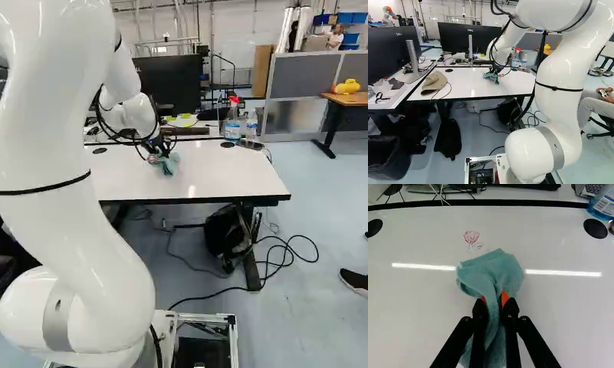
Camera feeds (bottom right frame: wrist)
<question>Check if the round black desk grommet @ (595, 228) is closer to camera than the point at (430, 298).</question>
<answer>No.</answer>
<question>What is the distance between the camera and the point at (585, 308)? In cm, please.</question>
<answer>Approx. 24.1 cm.</answer>
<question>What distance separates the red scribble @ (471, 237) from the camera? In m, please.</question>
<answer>Approx. 0.307 m.</answer>
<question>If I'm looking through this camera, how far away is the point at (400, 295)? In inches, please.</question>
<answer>Approx. 10.0 in.</answer>
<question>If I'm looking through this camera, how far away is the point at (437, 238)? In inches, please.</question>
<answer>Approx. 12.1 in.</answer>
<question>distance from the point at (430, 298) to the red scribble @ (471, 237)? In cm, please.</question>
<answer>Approx. 22.6 cm.</answer>
